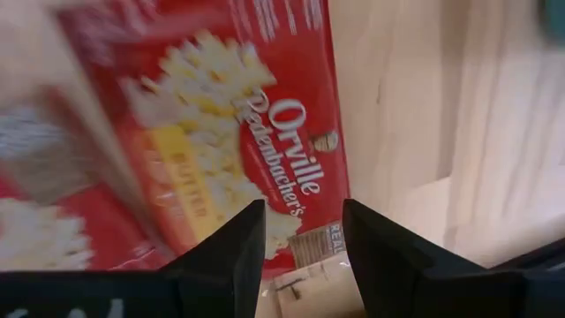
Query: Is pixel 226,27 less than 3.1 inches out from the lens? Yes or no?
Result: no
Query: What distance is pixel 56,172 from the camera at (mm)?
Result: The camera is 120 millimetres from pixel 56,172.
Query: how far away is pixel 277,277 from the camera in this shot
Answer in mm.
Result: Estimated at 194 millimetres.
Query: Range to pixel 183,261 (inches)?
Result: Close to 2.4 inches.
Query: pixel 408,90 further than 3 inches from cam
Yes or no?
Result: yes
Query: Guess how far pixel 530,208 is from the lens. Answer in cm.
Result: Depth: 25.4 centimetres.
